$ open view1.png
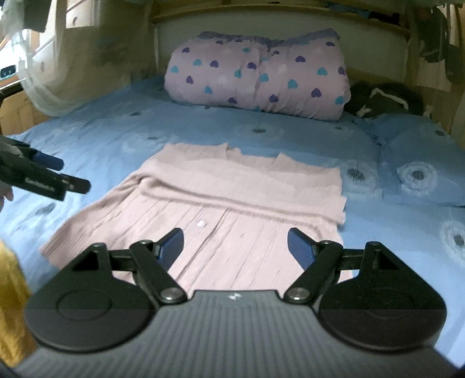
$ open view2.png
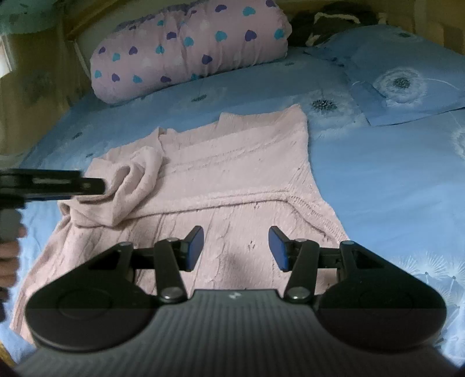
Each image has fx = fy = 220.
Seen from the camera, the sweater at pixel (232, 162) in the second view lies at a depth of 284 millimetres.
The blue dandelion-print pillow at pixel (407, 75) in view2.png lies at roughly 284 millimetres from the camera.
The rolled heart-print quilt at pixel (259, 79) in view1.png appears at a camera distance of 830 millimetres.
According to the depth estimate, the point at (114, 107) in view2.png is 869 millimetres from the camera.
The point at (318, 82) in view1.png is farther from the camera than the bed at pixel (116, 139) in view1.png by 109 millimetres.
